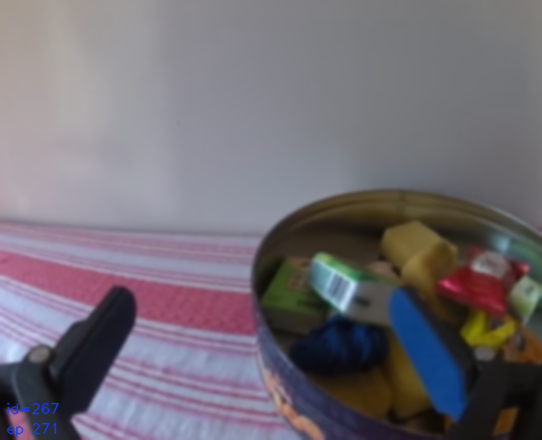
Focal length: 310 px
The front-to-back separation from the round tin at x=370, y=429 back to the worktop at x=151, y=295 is 17.0cm.
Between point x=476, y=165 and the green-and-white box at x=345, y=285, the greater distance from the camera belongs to point x=476, y=165.
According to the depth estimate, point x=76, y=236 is 36.6cm from the camera.
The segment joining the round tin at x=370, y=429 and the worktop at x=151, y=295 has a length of 22.9cm.
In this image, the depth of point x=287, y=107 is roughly 29.9cm.
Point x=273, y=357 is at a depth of 13.9cm.
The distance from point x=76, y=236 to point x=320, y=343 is 36.9cm.
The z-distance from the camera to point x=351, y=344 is 15.1cm.
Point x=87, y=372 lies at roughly 6.6cm from the camera.
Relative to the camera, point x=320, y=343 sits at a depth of 15.4cm.
